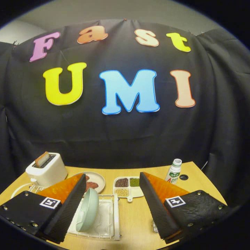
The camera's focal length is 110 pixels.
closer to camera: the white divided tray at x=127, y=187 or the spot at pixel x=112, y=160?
the white divided tray at x=127, y=187

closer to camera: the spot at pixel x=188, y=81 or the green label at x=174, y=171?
the green label at x=174, y=171

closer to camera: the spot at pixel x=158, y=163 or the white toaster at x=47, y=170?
the white toaster at x=47, y=170

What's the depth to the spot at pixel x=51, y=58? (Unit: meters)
0.531 meters

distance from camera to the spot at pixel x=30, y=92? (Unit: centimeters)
55.9 centimeters

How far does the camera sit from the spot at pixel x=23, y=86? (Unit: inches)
21.0 inches

